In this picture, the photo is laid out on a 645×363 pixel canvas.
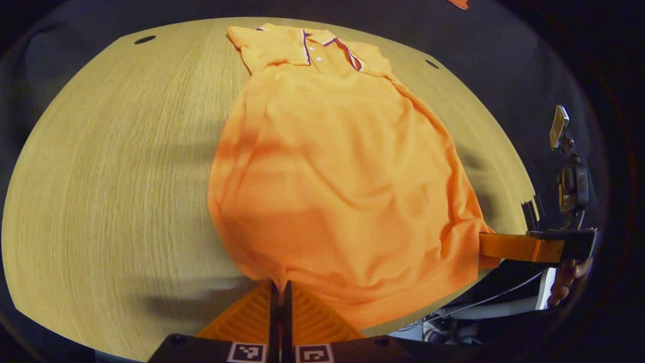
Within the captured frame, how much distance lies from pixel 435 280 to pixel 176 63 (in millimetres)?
467

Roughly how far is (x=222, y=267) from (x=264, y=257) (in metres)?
0.035

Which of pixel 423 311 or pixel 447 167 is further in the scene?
pixel 447 167

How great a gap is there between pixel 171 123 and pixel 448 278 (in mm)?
351

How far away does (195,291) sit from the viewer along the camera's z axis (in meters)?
0.121

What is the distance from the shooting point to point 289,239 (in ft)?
0.516

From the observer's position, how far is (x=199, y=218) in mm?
148

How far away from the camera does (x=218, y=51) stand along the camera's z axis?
266mm

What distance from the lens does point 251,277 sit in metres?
0.139

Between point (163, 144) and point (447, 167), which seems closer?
point (163, 144)

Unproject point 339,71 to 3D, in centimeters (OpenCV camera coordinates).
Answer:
(3.5, -19.5, 30.1)

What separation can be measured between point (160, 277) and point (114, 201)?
93mm

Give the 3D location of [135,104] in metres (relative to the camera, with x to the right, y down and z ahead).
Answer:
(-0.222, -0.119, 0.178)

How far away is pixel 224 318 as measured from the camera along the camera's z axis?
80 mm

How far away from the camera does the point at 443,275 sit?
0.185 metres

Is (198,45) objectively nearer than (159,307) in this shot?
No

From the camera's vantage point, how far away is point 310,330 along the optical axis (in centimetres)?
8.0

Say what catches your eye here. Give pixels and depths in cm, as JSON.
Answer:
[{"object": "pale wooden counter", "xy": [117, 172], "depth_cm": 13.8}]
